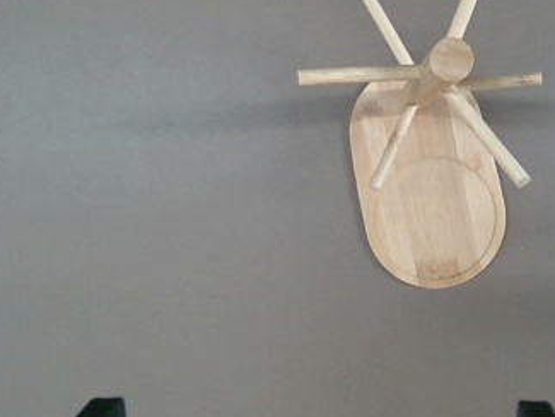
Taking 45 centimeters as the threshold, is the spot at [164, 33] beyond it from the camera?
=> yes
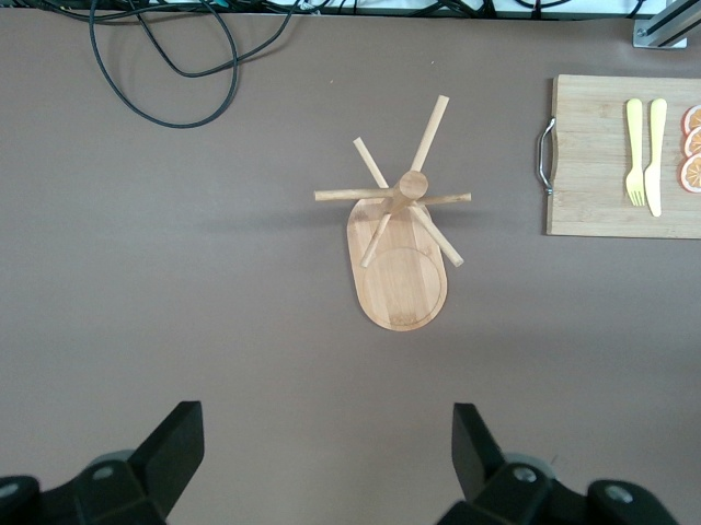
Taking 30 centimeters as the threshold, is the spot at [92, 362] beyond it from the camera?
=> yes
